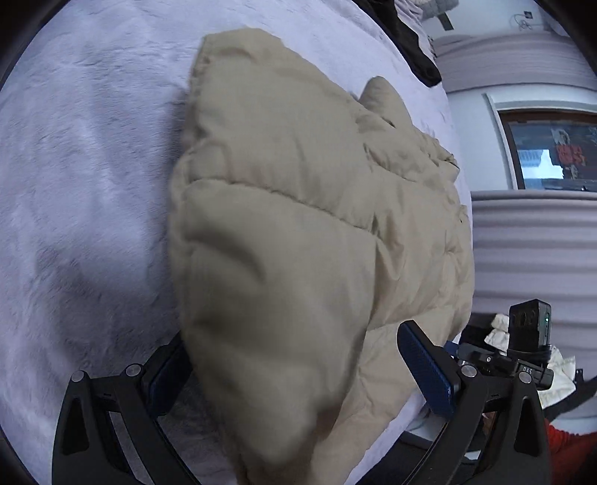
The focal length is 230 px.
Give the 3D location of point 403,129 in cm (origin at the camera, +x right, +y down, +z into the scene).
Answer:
(11.9, -14.5, 21.9)

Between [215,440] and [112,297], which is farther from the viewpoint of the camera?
[215,440]

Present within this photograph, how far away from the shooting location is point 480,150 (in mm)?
1090

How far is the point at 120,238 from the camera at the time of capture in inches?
3.25

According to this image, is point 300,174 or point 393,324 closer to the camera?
point 300,174

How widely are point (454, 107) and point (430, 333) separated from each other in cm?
183.9

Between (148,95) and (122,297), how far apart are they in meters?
0.11

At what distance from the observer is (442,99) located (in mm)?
691

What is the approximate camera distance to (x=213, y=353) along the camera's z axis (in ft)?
0.23

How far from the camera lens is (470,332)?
1086mm

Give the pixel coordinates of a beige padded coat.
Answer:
(299,231)

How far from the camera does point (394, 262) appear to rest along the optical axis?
0.491ft

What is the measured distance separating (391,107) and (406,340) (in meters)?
0.24

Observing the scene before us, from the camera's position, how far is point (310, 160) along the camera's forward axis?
0.10 metres

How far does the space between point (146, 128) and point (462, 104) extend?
1942 millimetres

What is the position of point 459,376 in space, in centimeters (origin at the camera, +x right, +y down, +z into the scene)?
(5.6, 4.2, 5.8)

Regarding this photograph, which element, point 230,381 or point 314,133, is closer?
point 230,381

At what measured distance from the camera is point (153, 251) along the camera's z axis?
3.69 inches
